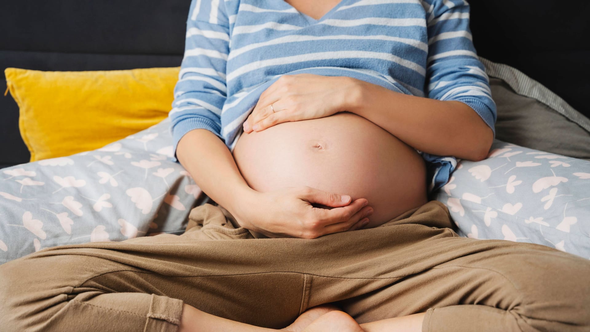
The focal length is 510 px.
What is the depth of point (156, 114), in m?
0.97
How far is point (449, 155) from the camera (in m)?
0.73
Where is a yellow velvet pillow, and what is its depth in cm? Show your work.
Location: (88, 105)
Opposite edges: (19, 116), (173, 95)
Span in the image = √((173 − 19)² + (116 − 95)²) = 155 px
True span ≈ 28.0 cm
Depth = focal length × true span ÷ span in the image = 510 × 28.0 ÷ 155 = 92.1 cm
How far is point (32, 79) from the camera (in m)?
0.91
